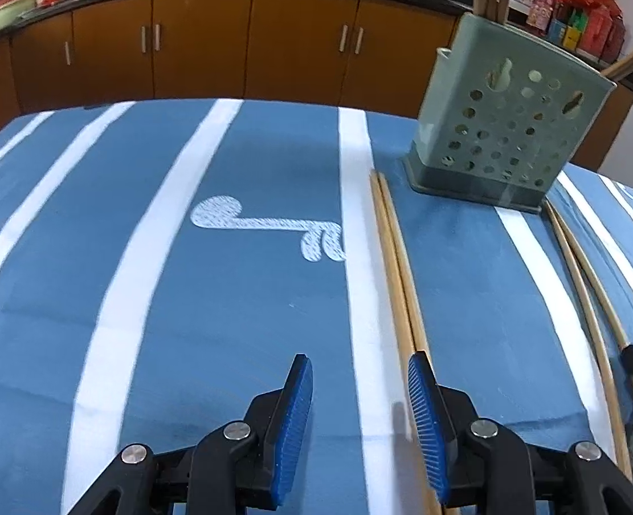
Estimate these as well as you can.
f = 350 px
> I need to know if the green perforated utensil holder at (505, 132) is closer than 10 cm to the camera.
No.
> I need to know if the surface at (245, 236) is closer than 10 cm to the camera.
No.
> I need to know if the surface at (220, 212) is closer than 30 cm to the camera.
Yes.
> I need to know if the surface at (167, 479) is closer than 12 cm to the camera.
Yes.
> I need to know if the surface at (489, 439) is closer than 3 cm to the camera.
No.
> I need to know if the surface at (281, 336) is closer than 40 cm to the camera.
Yes.
